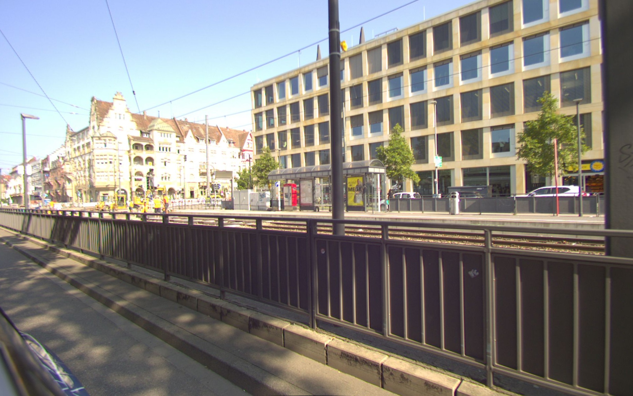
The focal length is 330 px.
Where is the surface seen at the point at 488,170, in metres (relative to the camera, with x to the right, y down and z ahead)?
(17.11, -2.51, 31.90)

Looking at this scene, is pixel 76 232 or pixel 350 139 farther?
pixel 350 139

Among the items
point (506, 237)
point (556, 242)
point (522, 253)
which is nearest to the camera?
point (522, 253)

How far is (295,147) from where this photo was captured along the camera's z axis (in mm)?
49050

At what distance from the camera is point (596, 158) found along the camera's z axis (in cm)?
2669

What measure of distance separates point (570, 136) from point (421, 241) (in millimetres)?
18815

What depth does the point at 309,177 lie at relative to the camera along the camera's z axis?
811 inches

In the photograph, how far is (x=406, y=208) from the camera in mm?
18266

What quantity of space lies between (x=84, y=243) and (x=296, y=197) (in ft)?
55.1

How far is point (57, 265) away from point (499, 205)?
53.8 ft

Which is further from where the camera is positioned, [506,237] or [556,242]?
[506,237]

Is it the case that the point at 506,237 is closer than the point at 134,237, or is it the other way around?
the point at 134,237

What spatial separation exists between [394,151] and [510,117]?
11.2 m

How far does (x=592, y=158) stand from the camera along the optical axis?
26821mm

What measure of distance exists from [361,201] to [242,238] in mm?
12305

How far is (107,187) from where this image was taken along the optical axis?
73361 mm

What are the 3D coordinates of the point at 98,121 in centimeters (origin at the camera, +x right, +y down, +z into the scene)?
(-4785, -1633, 7381)

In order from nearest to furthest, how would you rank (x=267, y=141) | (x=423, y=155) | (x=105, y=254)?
(x=105, y=254), (x=423, y=155), (x=267, y=141)

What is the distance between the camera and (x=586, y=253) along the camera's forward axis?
7552 mm

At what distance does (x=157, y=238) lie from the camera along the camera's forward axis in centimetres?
496

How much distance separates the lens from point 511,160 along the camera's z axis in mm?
30345

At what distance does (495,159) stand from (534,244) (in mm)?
25682

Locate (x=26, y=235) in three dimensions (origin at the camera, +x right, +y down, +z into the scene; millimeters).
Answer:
(-10658, 1384, 12297)
